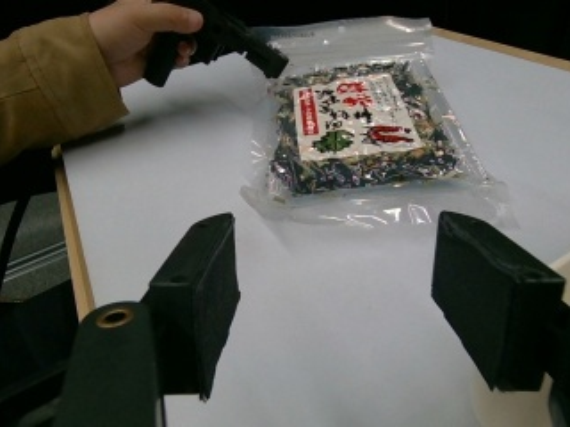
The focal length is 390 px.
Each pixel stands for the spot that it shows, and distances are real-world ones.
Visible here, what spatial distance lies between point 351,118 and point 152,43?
0.207m

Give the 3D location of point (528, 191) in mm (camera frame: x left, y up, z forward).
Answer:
(-178, 16, 273)

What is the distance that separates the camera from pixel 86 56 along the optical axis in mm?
358

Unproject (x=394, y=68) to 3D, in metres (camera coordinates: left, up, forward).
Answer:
(-0.127, 0.168, 0.441)

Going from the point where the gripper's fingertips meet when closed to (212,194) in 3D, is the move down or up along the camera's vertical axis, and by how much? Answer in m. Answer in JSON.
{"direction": "up", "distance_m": 0.024}

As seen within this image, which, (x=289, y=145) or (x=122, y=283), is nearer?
(x=122, y=283)

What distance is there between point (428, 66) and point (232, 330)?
1.305 feet

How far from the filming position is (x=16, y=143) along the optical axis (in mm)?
375

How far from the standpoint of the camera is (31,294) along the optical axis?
1.223 metres

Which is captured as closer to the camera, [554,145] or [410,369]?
[410,369]

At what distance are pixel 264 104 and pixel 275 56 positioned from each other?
0.176 feet

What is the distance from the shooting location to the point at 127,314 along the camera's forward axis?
6.7 cm

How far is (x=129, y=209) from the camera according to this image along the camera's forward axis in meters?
0.327

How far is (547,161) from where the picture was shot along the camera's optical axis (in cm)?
29.5

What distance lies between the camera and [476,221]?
0.092 meters

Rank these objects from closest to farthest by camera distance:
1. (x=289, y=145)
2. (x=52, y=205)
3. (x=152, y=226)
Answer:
(x=152, y=226), (x=289, y=145), (x=52, y=205)

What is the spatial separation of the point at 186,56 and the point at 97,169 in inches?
5.56

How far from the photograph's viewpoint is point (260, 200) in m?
0.310

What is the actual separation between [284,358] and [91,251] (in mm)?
175

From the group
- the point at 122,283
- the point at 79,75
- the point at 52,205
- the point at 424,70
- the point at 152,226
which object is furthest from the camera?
the point at 52,205

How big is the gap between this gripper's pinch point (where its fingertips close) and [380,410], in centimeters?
11.0

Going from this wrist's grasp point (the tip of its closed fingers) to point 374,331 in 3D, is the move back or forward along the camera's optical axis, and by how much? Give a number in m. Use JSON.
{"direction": "forward", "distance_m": 0.096}

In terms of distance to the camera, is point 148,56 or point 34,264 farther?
point 34,264

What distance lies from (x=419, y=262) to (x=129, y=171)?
27.4cm

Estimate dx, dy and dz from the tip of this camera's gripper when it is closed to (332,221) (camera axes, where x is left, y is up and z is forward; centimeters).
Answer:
(-2.1, 0.3, 16.8)

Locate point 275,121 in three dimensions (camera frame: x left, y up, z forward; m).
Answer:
(0.009, 0.090, 0.383)

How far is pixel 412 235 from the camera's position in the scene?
0.257 meters
